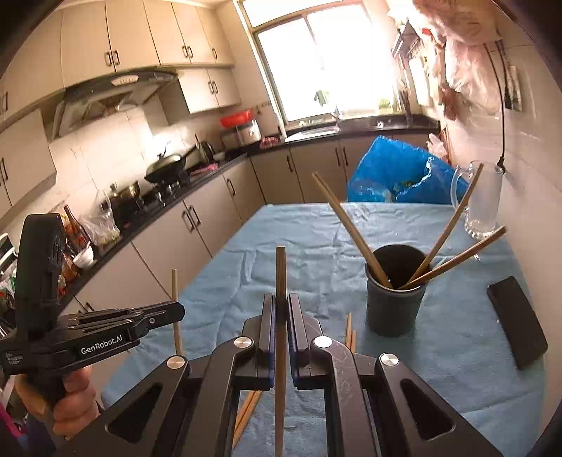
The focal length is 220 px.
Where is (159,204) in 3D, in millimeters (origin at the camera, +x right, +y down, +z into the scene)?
(-660, -220, 1074)

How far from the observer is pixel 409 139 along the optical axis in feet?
3.489

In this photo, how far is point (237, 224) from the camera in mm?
1564

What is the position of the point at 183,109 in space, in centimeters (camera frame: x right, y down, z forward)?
(-73.1, -105.5, 134.2)

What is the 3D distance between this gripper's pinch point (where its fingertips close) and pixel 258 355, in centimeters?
5.7

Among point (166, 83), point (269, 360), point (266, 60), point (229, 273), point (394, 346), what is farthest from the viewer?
point (266, 60)

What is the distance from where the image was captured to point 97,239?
2.613 feet

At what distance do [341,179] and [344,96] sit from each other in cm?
89.8

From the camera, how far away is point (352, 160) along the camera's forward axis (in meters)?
1.326

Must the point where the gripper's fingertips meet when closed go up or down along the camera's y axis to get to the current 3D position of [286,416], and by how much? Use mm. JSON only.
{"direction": "down", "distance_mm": 169}

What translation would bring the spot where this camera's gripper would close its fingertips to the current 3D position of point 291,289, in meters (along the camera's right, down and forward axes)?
(0.025, 0.045, 0.245)

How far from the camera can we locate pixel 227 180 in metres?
1.436

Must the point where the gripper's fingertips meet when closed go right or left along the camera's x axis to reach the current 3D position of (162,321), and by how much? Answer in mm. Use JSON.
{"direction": "left", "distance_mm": 101}

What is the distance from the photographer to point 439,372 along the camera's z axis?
0.172 meters

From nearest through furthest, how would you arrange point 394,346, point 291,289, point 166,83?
point 394,346, point 291,289, point 166,83

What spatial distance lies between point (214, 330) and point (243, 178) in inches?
55.56

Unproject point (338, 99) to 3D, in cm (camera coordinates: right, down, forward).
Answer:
(56.7, -132.3, 160.2)

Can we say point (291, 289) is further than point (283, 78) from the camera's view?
No

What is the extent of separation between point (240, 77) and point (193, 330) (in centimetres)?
227.0

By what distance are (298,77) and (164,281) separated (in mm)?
2039

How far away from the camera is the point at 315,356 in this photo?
0.073 metres

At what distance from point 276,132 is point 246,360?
7.147ft

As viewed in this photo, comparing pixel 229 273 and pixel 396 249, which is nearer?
pixel 396 249

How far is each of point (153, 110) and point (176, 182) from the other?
77.9cm

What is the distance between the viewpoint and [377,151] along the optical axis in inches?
26.09

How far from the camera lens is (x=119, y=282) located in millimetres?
789

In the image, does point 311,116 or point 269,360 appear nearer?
point 269,360
